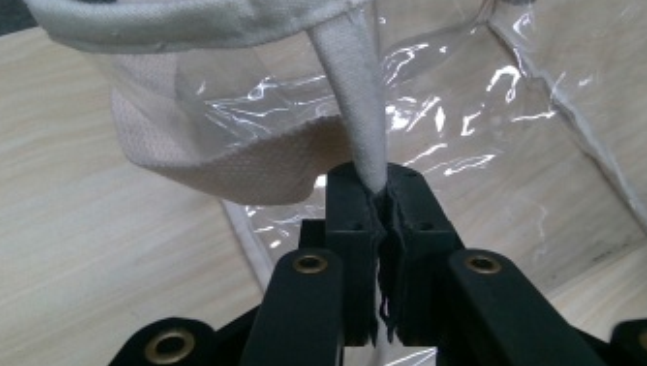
Question: I'm trying to figure out how much farther back the spot at (109,310) is than the spot at (357,258). Any idea? Measure in centimetres.
Answer: Approximately 14.0 cm.

Question: Give the depth of the spot at (4,22) relative to the camera. Measure in centimetres.
Answer: Approximately 102.5 cm.

Question: What depth does the camera see the spot at (365,111) at? Measure in centimetres.
Answer: Approximately 8.8 cm.

